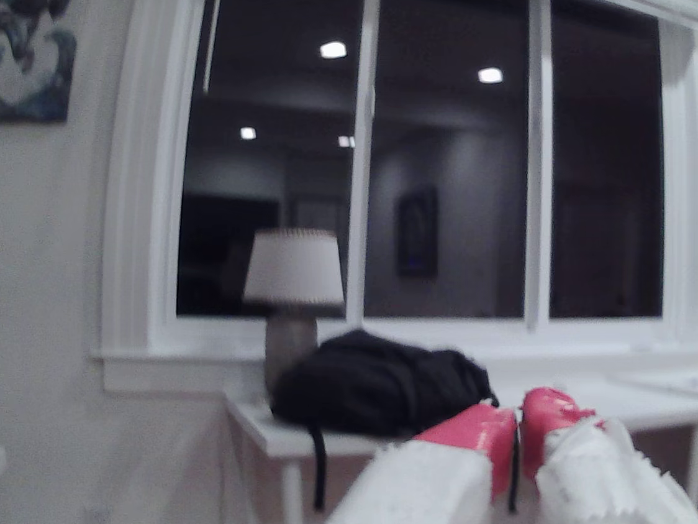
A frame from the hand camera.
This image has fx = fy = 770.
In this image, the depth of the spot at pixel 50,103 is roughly 61.1 inches.
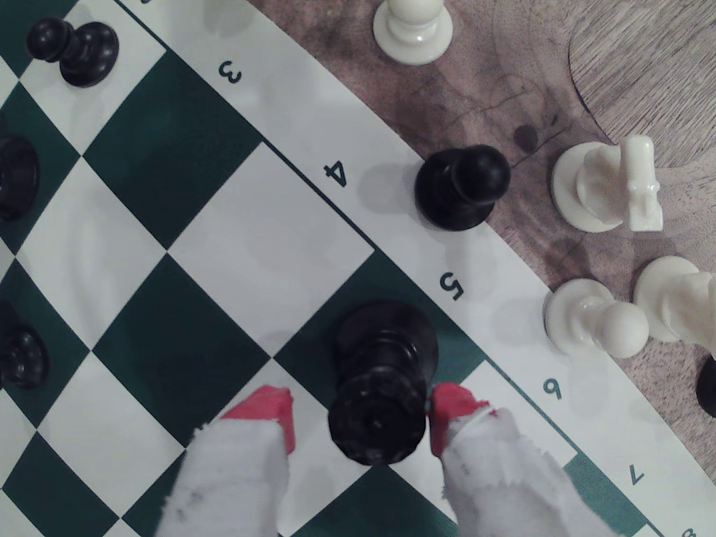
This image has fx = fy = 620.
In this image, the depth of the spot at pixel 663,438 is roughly 5.7 inches.
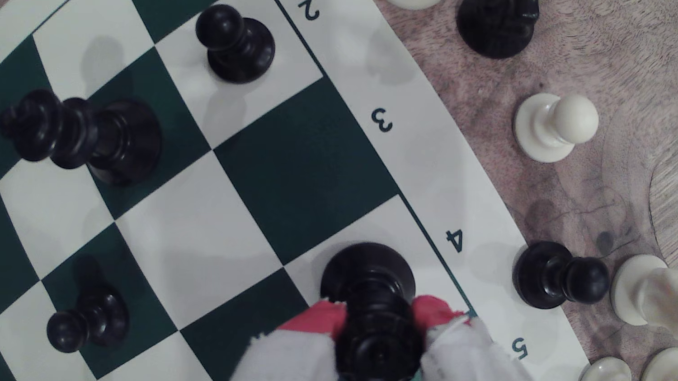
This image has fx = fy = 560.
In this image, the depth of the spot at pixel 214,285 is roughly 5.9 inches.
